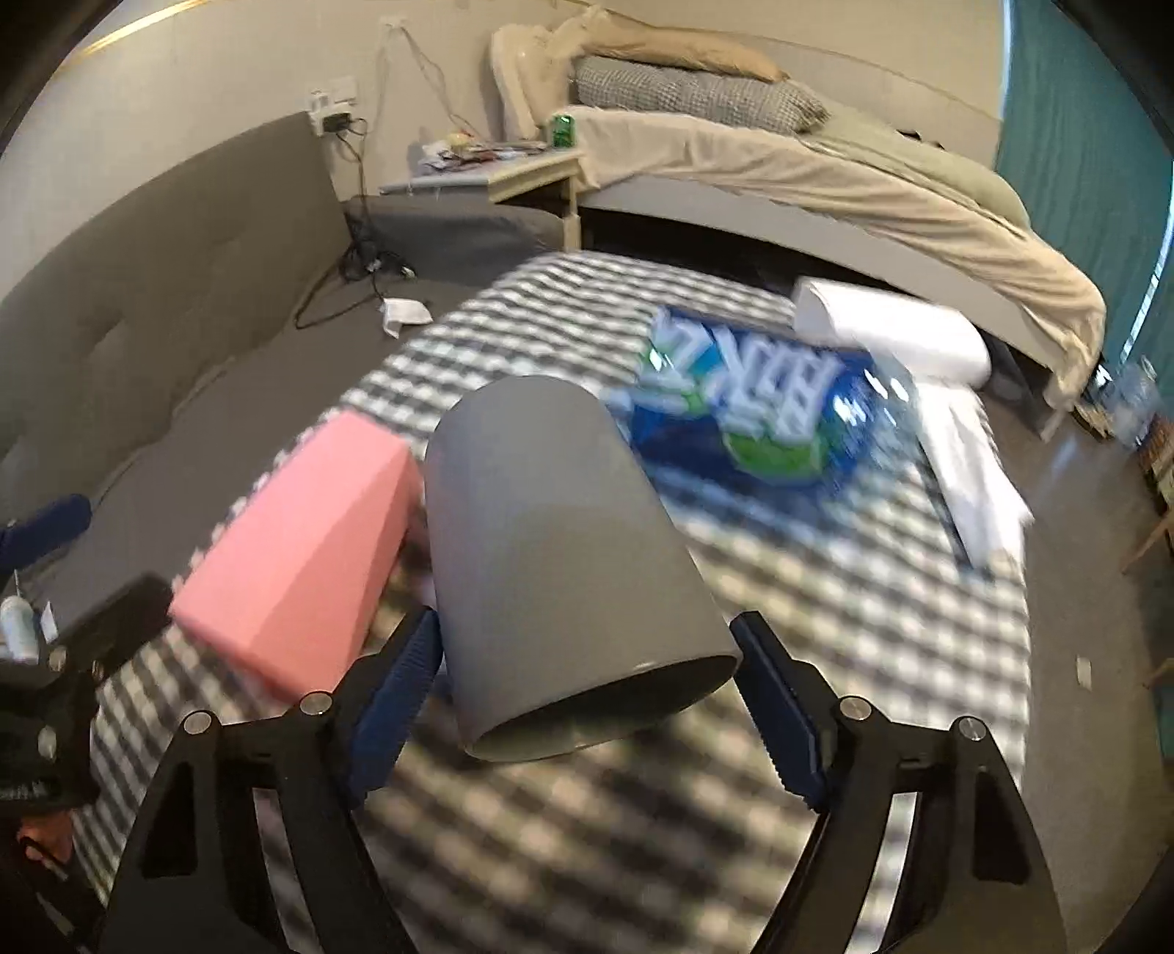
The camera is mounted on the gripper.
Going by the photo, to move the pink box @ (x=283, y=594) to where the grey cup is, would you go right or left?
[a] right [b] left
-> a
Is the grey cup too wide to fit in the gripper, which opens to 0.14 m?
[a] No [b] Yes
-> a
